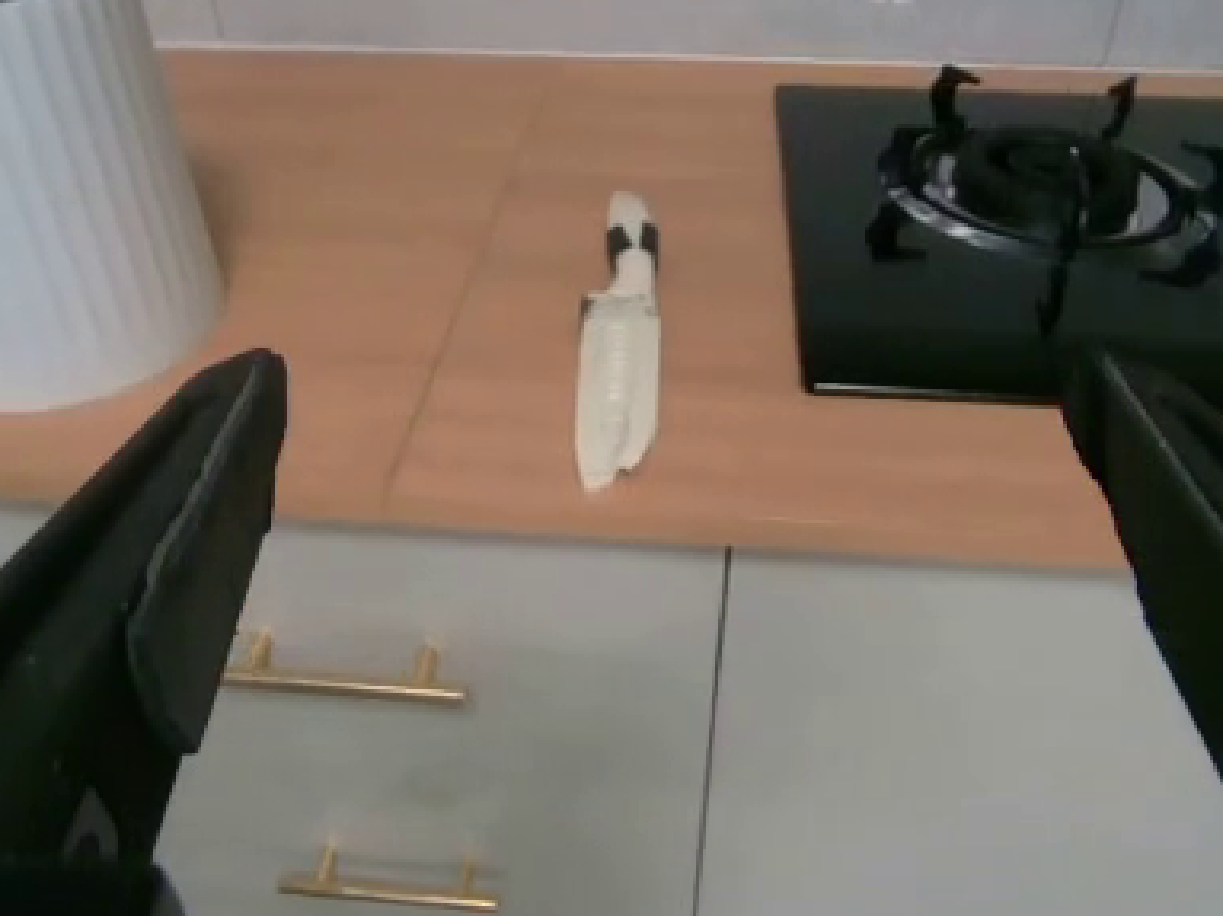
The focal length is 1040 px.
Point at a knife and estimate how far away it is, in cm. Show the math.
Pixel: (617, 378)
Endpoints: (578, 341), (657, 345)
Size in pixels = sqrt((657 - 578)**2 + (345 - 341)**2) = 79 px
Physical size ~ 4.3 cm
Distance from the camera = focal length * physical size / size in pixels = 1040 * 4.3 / 79 = 56.6 cm
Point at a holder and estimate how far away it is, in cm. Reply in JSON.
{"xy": [7, 164], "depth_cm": 44.5}
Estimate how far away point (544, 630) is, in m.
0.529
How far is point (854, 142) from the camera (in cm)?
76.8
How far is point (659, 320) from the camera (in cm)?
57.0
